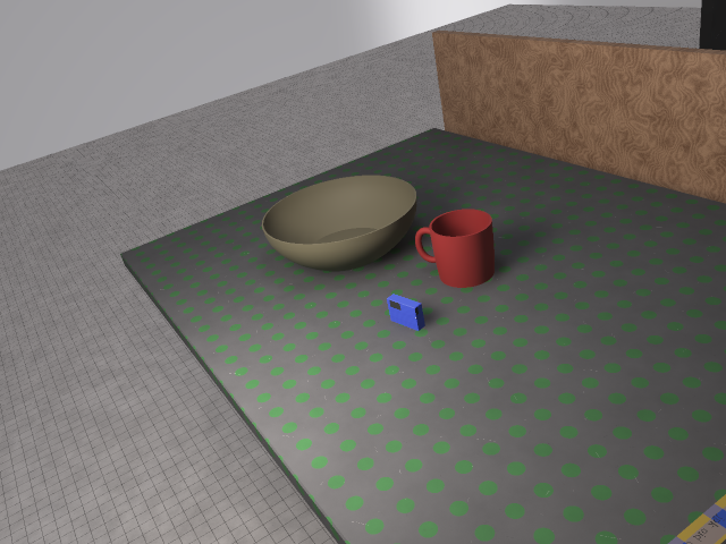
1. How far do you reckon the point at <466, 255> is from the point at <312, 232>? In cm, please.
about 34.8 centimeters
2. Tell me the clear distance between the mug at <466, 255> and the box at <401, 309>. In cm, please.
about 9.3 centimeters
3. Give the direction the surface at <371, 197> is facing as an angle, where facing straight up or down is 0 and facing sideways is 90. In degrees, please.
about 58 degrees
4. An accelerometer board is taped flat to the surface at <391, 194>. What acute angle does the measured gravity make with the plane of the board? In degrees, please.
about 25 degrees
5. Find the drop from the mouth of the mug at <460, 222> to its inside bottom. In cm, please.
about 8.0 centimeters
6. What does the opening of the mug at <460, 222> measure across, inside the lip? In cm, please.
about 8.3 centimeters
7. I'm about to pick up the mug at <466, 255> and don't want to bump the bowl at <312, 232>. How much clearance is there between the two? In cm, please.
about 3.2 centimeters
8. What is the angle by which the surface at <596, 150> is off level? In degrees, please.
about 90 degrees
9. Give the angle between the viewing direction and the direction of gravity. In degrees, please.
about 61 degrees
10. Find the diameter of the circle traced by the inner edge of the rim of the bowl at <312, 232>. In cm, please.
about 25.2 centimeters
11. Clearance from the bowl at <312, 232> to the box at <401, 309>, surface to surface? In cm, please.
about 11.3 centimeters
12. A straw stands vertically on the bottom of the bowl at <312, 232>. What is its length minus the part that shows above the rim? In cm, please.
about 7.7 centimeters
